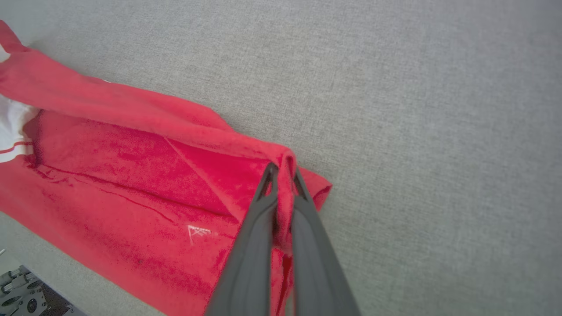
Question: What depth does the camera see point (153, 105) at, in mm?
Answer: 189 millimeters.

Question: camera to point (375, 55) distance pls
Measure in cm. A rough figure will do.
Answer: 19 centimeters.

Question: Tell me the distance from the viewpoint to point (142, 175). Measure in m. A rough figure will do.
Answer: 0.18 meters.

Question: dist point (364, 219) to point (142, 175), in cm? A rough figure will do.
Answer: 18 centimeters.

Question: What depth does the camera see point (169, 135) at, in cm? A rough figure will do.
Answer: 17 centimeters.

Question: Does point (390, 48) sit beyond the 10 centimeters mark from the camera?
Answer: Yes.

